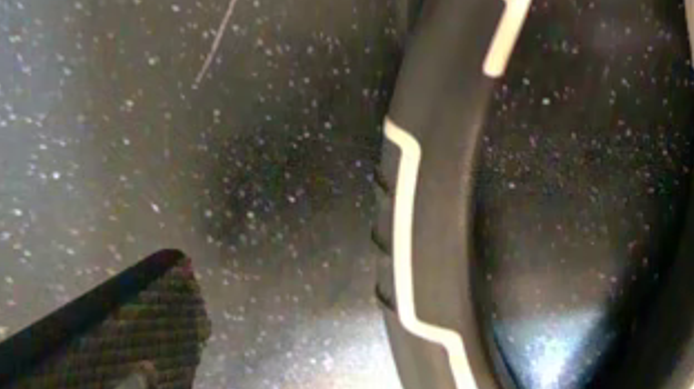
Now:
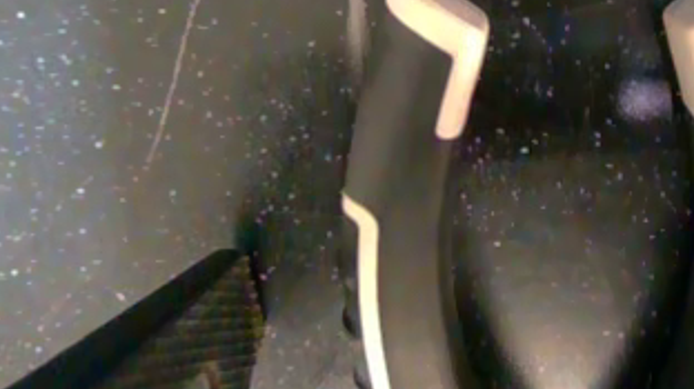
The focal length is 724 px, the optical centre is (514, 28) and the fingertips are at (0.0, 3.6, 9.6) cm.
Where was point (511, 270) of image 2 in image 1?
[521, 211]
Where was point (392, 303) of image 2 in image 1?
[424, 221]
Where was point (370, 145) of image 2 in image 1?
[418, 77]
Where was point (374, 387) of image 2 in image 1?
[398, 301]
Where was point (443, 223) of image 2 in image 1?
[476, 155]
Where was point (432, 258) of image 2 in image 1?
[464, 185]
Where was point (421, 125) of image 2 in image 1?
[469, 62]
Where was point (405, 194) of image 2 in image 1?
[446, 125]
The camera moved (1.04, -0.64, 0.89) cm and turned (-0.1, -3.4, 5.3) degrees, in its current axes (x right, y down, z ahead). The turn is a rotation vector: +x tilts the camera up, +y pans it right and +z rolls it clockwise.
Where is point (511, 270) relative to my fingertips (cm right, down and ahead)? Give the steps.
Same point in image 1: (521, 211)
Lens distortion: small
Without the rotation = (521, 211) rotated by (0.1, 3.4, -5.3) degrees = (581, 207)
Parallax in x = 581 − 511 = 70 px
Pixels from centre = 581 − 514 = 67 px
Depth = (focal length × move right − pixels from centre × move ahead) ÷ parallax = (724 × 1.04 − 67 × 0.89) ÷ 70 = (752.96 − 59.63) ÷ 70 = 693.33 ÷ 70 = 9.9 cm
Right of the camera = (x − centre x) × depth ÷ focal length = (511 − 514) × 9.9 ÷ 724 = 0.0 cm
Down from the camera = (y − centre y) × depth ÷ focal length = (270 − 28) × 9.9 ÷ 724 = 3.3 cm
From the fingertips = (right, down, depth) − fingertips = (0.0, 3.3, 9.9) − (0.0, 3.6, 9.6) = (0.0, -0.3, 0.3) cm
Between the fingers? yes
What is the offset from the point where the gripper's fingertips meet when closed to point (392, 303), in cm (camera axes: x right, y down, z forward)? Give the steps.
Same point in image 1: (424, 221)
Lens distortion: small
Without the rotation = (424, 221) rotated by (0.1, 3.4, -5.3) degrees = (485, 224)
Parallax in x = 485 − 392 = 93 px
Pixels from centre = 485 − 514 = -29 px
Depth = (focal length × move right − pixels from centre × move ahead) ÷ parallax = (724 × 1.04 − (-29) × 0.89) ÷ 93 = (752.96 − (-25.81)) ÷ 93 = 778.77 ÷ 93 = 8.4 cm
Right of the camera = (x − centre x) × depth ÷ focal length = (392 − 514) × 8.4 ÷ 724 = -1.4 cm
Down from the camera = (y − centre y) × depth ÷ focal length = (303 − 28) × 8.4 ÷ 724 = 3.2 cm
From the fingertips = (right, down, depth) − fingertips = (-1.4, 3.2, 8.4) − (0.0, 3.6, 9.6) = (-1.4, -0.4, -1.2) cm
Between the fingers? yes
